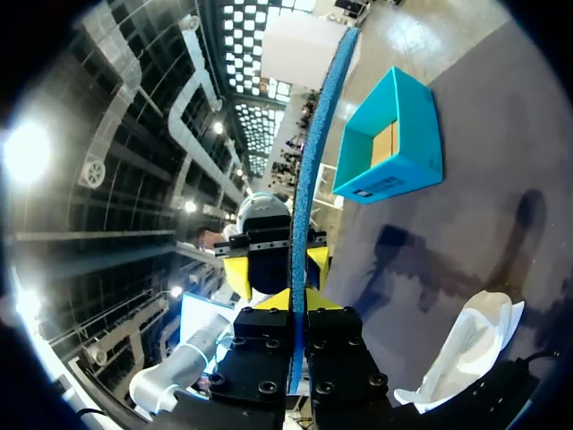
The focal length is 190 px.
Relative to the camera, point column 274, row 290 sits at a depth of 248mm.
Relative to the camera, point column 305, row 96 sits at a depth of 6136mm.
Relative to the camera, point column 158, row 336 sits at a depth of 4476mm.
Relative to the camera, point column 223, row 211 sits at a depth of 7946mm.
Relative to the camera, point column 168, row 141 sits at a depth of 4346mm.
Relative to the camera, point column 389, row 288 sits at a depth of 417mm.
